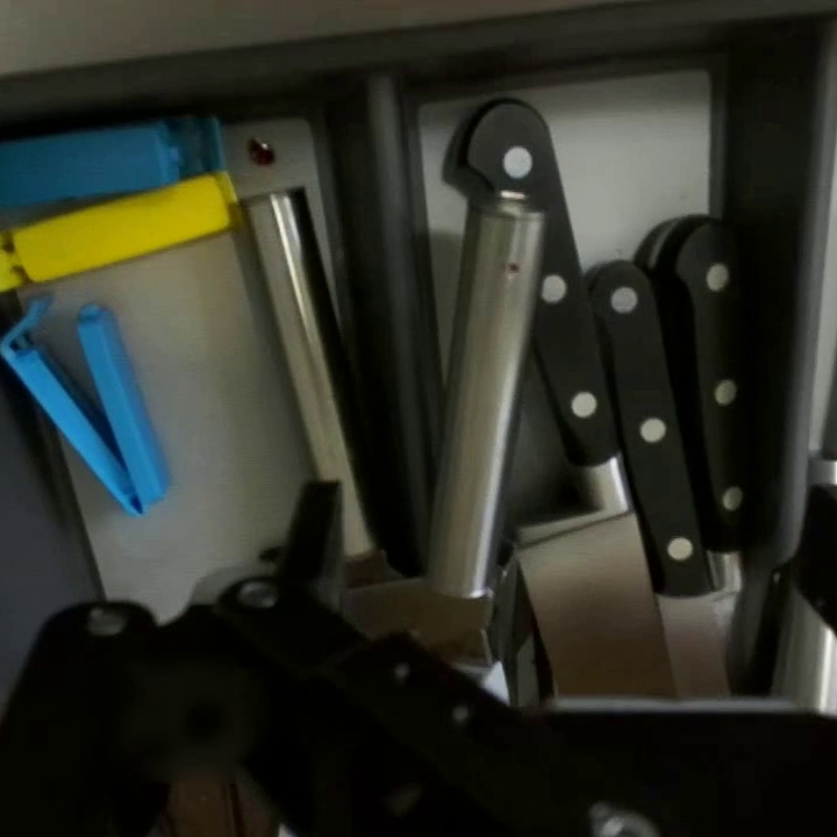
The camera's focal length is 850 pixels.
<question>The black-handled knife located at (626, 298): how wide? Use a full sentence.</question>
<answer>In reality, the black-handled knife located at (626, 298) is 0.7 in wide.</answer>
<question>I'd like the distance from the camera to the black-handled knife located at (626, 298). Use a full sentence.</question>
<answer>Measured from the camera, the black-handled knife located at (626, 298) is 9.1 in away.</answer>
